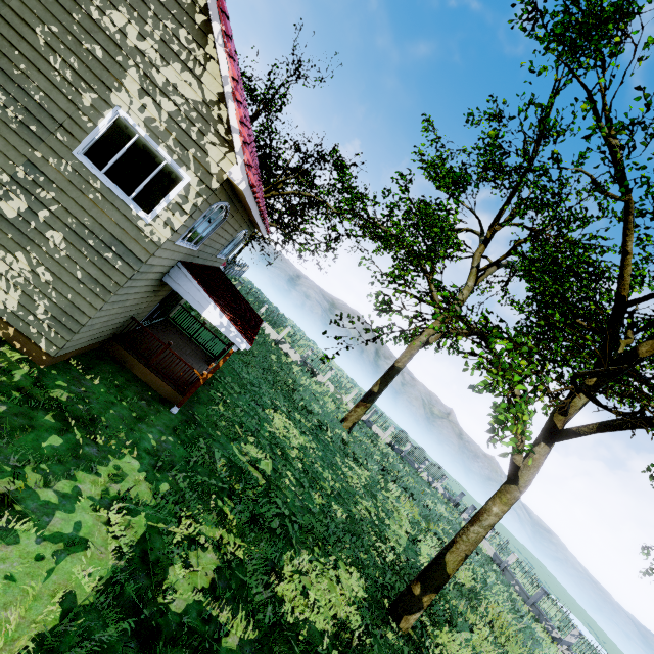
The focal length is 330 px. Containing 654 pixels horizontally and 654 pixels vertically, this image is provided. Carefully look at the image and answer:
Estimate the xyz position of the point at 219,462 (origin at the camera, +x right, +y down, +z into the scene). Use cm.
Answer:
(-323, 406, 980)

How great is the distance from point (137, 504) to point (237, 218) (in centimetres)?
845

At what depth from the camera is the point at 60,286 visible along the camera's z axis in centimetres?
729

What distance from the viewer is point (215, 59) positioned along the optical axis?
7.02 meters

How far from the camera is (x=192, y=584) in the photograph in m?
6.22

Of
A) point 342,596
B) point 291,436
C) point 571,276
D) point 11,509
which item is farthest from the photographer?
point 571,276

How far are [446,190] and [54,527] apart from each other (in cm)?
2158

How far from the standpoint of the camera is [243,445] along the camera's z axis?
11.8 metres

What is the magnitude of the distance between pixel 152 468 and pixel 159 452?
2.11ft

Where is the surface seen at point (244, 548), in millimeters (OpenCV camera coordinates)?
(-1945, 5230, 7730)

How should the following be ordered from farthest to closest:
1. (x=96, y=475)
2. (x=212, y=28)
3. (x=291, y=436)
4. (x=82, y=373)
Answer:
(x=291, y=436) > (x=82, y=373) > (x=212, y=28) > (x=96, y=475)

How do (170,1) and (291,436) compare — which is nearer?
(170,1)

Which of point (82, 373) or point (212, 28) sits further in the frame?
point (82, 373)

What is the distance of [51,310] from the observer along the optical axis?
733 centimetres

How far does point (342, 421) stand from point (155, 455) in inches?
764

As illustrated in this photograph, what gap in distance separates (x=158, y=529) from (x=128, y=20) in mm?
10389

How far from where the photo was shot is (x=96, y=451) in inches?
271

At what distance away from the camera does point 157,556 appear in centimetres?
612

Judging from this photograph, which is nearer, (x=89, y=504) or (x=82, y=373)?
(x=89, y=504)

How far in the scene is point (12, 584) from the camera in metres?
4.30

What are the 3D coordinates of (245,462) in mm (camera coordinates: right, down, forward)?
(-2760, 4600, 11109)

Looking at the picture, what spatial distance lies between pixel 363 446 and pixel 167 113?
24.2 m

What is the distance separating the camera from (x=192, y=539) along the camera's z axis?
7.02 metres
